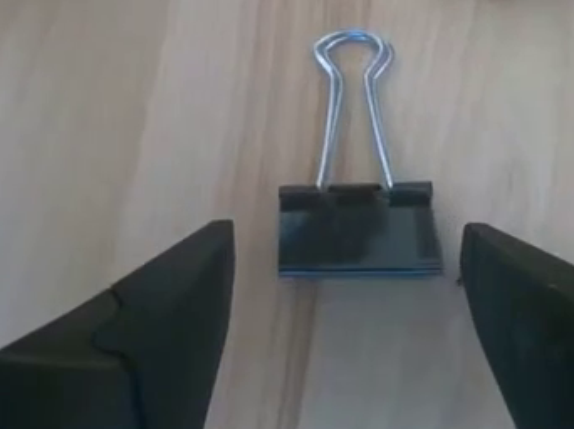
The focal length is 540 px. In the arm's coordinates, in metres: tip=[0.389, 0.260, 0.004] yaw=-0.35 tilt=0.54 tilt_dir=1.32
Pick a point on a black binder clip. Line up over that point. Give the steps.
Black binder clip: pixel (360, 230)
Where the gripper would land: (356, 254)
Offset right in the image: about 0.001 m
Offset up in the image: about 0.006 m
Image right, in the arm's axes = (cos(yaw), sin(yaw)) = (cos(-0.35), sin(-0.35)) = (0.939, -0.343)
Image up, in the arm's axes = (-sin(yaw), cos(yaw)) = (0.343, 0.939)
Move = offset right * image right + offset up * image up = 0.001 * (0.939, -0.343) + 0.006 * (0.343, 0.939) = (0.003, 0.005) m
New position = tip + move = (0.389, 0.260) + (0.003, 0.005) = (0.392, 0.265) m
Distance to move = sqrt(0.003^2 + 0.005^2) = 0.006 m
Lined up to begin with (within 0.02 m)? 0.006 < 0.02, so yes
